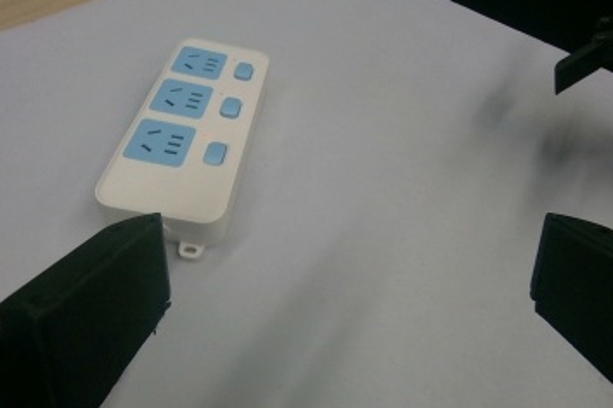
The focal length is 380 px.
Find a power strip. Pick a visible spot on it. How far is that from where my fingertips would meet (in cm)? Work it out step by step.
Where the fingertips would meet: pixel (347, 225), depth ≈ 11.4 cm
Power strip: pixel (182, 140), depth ≈ 23.0 cm
Ahead = object depth - fingertip depth = 23.0 - 11.4 = 11.6 cm
Right of the fingertips ≈ -9.1 cm
Down from the fingertips ≈ -4.4 cm
Distance = √(ahead² + right² + down²) = √(11.6² + (-9.1)² + (-4.4)²) = 15.4 cm
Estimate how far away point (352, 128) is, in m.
0.308
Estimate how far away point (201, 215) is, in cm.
20.4
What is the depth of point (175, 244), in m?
0.220
